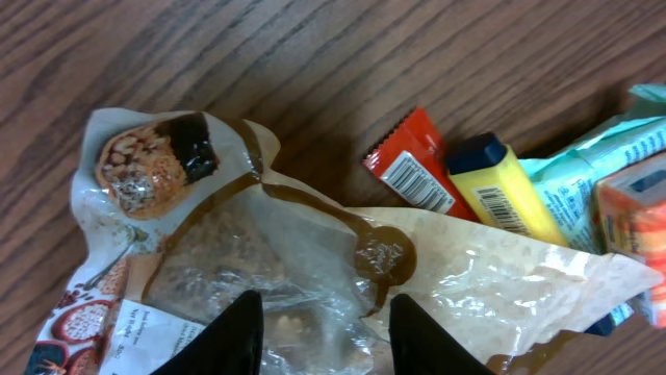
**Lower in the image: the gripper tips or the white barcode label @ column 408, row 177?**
the gripper tips

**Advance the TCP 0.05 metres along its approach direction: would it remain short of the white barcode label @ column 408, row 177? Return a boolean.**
true

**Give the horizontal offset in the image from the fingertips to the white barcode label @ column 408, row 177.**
right by 0.034 metres

